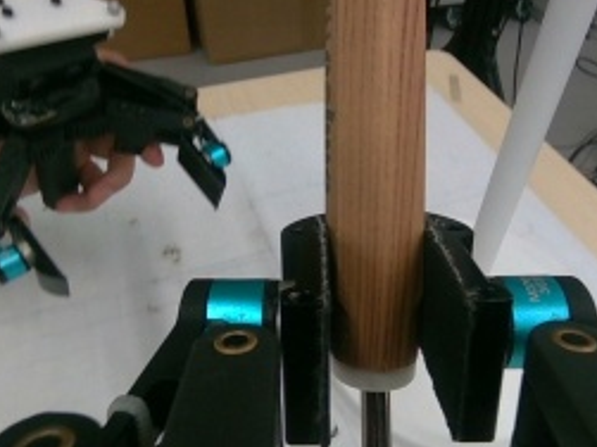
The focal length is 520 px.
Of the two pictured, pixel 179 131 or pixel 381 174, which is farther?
pixel 179 131

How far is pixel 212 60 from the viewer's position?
194.0cm

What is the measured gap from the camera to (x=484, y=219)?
29.7 centimetres

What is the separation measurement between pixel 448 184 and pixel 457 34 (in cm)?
112.9

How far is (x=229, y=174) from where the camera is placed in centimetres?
50.2

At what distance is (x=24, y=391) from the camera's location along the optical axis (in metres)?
0.344

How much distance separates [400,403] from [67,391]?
21.9cm

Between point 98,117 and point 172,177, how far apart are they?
0.212 metres

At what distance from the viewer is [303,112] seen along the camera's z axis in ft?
1.887

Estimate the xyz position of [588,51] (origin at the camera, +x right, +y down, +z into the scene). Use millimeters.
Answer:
(1179, -700, 2062)

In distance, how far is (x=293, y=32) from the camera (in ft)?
6.509

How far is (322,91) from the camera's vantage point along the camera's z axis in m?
0.630

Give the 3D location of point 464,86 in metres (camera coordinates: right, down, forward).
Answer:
(0.211, -0.173, 0.651)

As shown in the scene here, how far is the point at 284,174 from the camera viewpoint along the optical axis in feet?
1.646

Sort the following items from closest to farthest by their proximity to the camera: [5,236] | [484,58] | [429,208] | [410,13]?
[410,13], [5,236], [429,208], [484,58]

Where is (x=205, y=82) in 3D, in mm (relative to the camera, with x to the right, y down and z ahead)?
(-328, -504, 1873)

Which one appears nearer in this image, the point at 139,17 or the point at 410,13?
the point at 410,13

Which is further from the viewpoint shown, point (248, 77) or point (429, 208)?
point (248, 77)

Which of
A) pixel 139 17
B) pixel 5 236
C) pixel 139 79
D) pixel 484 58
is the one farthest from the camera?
pixel 139 17

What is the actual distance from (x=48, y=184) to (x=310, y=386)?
26.9 cm

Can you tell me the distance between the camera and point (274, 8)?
6.197 feet

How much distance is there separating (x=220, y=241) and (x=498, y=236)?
23.1 cm
